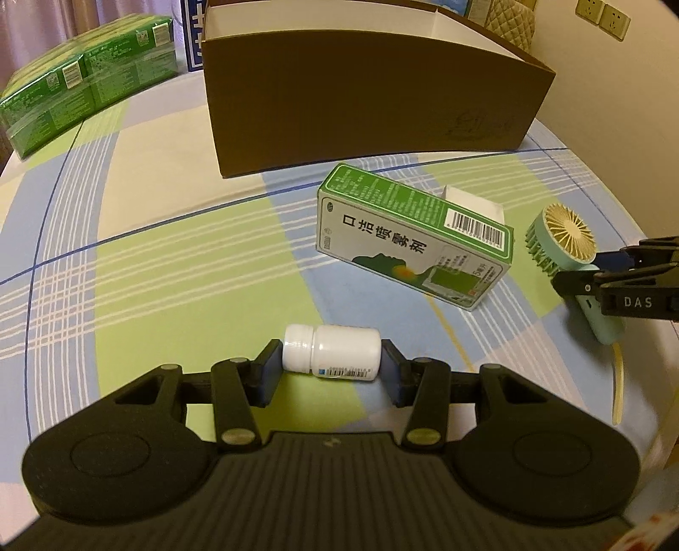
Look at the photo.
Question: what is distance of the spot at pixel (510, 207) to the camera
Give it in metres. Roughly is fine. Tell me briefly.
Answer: I'd estimate 0.26 m.

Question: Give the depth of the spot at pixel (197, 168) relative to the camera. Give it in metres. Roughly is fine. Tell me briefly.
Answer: I'd estimate 0.25 m.

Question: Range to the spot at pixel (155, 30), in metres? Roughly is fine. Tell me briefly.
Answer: 0.28 m from the camera.

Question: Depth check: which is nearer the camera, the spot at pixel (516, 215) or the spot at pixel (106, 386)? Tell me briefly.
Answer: The spot at pixel (106, 386) is nearer.

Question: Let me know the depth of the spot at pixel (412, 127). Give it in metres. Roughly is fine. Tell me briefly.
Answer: Approximately 0.26 m.

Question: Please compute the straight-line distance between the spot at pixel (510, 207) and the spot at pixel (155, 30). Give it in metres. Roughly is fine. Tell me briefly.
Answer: About 0.48 m, straight-line.

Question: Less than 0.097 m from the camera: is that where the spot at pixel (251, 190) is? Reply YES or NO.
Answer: NO

